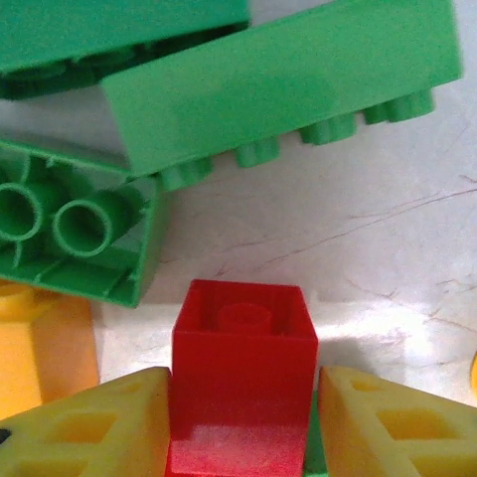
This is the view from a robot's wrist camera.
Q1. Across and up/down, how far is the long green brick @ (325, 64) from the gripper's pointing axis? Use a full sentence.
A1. The alignment correction needed for the long green brick @ (325, 64) in gripper coordinates is 1.4 cm right and 7.0 cm up.

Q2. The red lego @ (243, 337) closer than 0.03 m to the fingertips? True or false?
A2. true

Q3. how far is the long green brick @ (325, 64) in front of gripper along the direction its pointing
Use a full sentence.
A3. In the pointing direction, the distance still to close between the jaws and the long green brick @ (325, 64) is 0.8 cm.

